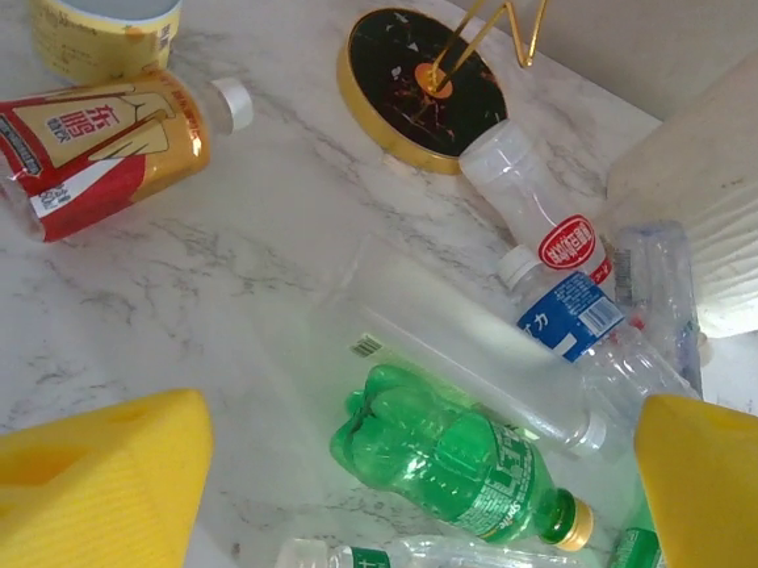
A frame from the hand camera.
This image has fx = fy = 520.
**How long is the green bottle seen at (424, 447) in reality? Reply in plain English.**
I'd guess 0.160 metres.

**how wide is the green bottle seen at (424, 447), more than 0.03 metres? Answer yes or no.**
yes

**How far from the camera would you say the green bottle seen at (424, 447) is? Reply in plain English.**
Depth: 0.258 metres.

